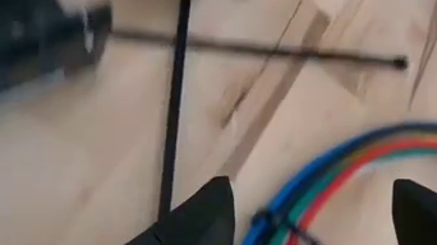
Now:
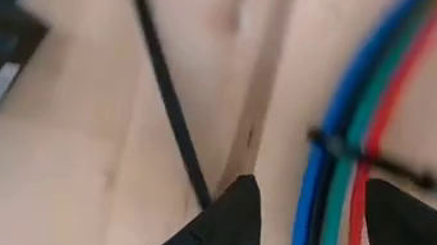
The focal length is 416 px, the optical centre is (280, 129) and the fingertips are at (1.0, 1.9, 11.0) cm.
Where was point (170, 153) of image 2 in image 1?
[147, 192]
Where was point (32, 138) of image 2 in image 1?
[36, 136]
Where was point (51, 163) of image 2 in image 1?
[42, 163]
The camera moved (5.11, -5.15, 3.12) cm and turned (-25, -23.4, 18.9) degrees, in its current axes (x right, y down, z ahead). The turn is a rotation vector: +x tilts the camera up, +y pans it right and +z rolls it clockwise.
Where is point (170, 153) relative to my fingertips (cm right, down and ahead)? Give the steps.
In image 1: (147, 192)
Lens distortion: small
Corrected for the turn = (147, 192) rotated by (25, 23.4, -18.9) degrees = (317, 20)
Disparity in x = 317 − 170 = 147 px
Pixels from centre = 317 − 280 = 37 px
Depth = (focal length × move right − pixels from centre × move ahead) ÷ disparity = (416 × 5.11 − 37 × 3.12) ÷ 147 = (2125.76 − 115.44) ÷ 147 = 2010.32 ÷ 147 = 13.7 cm
Right of the camera = (x − centre x) × depth ÷ focal length = (170 − 280) × 13.7 ÷ 416 = -3.6 cm
Down from the camera = (y − centre y) × depth ÷ focal length = (153 − 129) × 13.7 ÷ 416 = 0.8 cm
From the fingertips = (right, down, depth) − fingertips = (-3.6, 0.8, 13.7) − (1.0, 1.9, 11.0) = (-4.6, -1.1, 2.7) cm
Is that point where the fingertips would close? no
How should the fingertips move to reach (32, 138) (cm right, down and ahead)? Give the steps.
In image 1: (36, 136)
Lens distortion: small
Corrected for the turn = (36, 136) rotated by (25, 23.4, -18.9) degrees = (206, 6)
Disparity in x = 206 − 32 = 174 px
Pixels from centre = 206 − 280 = -74 px
Depth = (focal length × move right − pixels from centre × move ahead) ÷ disparity = (416 × 5.11 − (-74) × 3.12) ÷ 174 = (2125.76 − (-230.88)) ÷ 174 = 2356.64 ÷ 174 = 13.5 cm
Right of the camera = (x − centre x) × depth ÷ focal length = (32 − 280) × 13.5 ÷ 416 = -8.0 cm
Down from the camera = (y − centre y) × depth ÷ focal length = (138 − 129) × 13.5 ÷ 416 = 0.3 cm
From the fingertips = (right, down, depth) − fingertips = (-8.0, 0.3, 13.5) − (1.0, 1.9, 11.0) = (-9.0, -1.6, 2.5) cm
Is that point where the fingertips would close? no
